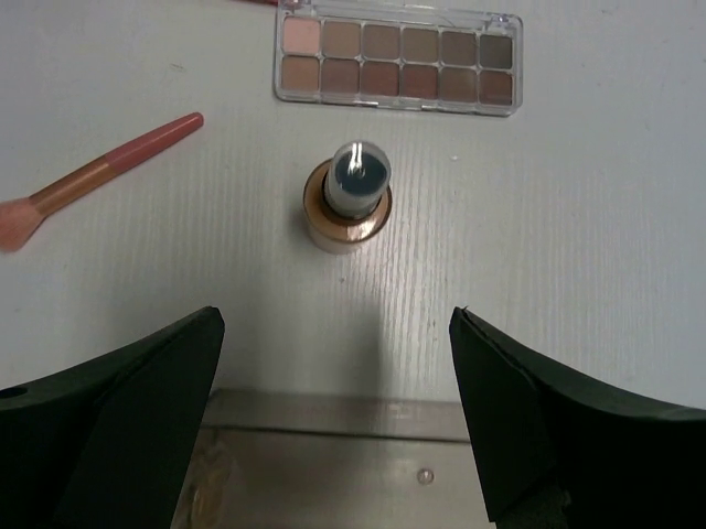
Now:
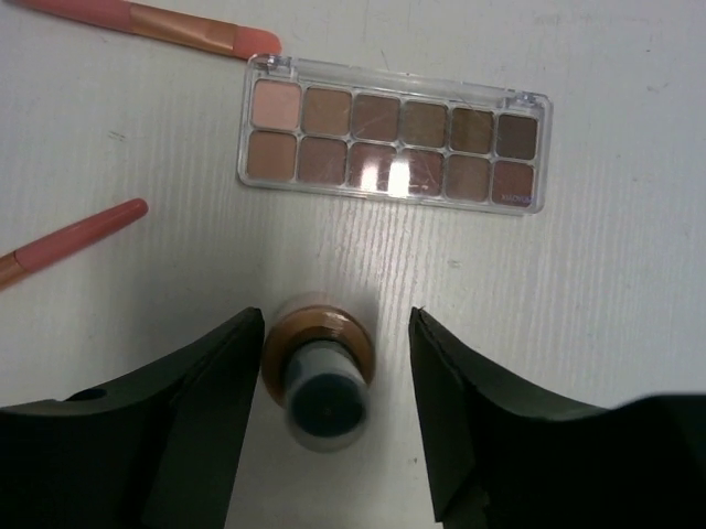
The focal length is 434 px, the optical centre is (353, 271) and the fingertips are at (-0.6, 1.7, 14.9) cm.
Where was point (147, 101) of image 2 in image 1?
[199, 40]
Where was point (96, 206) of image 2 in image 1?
[164, 120]
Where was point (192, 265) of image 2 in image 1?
[240, 167]
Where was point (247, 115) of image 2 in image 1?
[279, 44]
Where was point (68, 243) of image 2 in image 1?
[144, 147]
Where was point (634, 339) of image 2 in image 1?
[612, 217]
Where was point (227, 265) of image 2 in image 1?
[269, 166]
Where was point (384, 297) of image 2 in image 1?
[397, 185]
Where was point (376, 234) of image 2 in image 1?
[387, 136]
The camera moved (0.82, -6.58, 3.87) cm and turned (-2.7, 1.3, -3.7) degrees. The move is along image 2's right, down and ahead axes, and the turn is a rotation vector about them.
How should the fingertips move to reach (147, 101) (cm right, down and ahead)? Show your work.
In image 1: (199, 40)
Lens distortion: small
Without the rotation = (199, 40) rotated by (2.7, -1.3, 3.7) degrees = (200, 1)
Parallax in y = 1 − 101 = -100 px
Pixels from centre = 1 − 271 = -270 px
Depth = (focal length × move down − pixels from centre × move ahead) / parallax = (434 × (-6.58) − (-270) × 3.87) / (-100) = (-2855.72 − (-1044.9)) / (-100) = -1810.82 / (-100) = 18.1 cm
Right of the camera ≈ -8.8 cm
Down from the camera ≈ -7.2 cm
From the fingertips = (right, down, depth) − fingertips = (-8.8, -7.2, 18.1) − (-0.6, 1.7, 14.9) = (-8.2, -8.9, 3.2) cm
Between the fingers? no
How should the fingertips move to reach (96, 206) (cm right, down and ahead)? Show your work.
In image 1: (164, 120)
Lens distortion: small
Without the rotation = (164, 120) rotated by (2.7, -1.3, 3.7) degrees = (160, 82)
Parallax in y = 82 − 206 = -124 px
Pixels from centre = 82 − 271 = -189 px
Depth = (focal length × move down − pixels from centre × move ahead) / parallax = (434 × (-6.58) − (-189) × 3.87) / (-124) = (-2855.72 − (-731.43)) / (-124) = -2124.29 / (-124) = 17.1 cm
Right of the camera = (x − centre x) × depth / focal length = (96 − 353) × 17.1 / 434 = -10.1 cm
Down from the camera = (y − centre y) × depth / focal length = (206 − 271) × 17.1 / 434 = -2.6 cm
From the fingertips = (right, down, depth) − fingertips = (-10.1, -2.6, 17.1) − (-0.6, 1.7, 14.9) = (-9.5, -4.3, 2.2) cm
Between the fingers? no
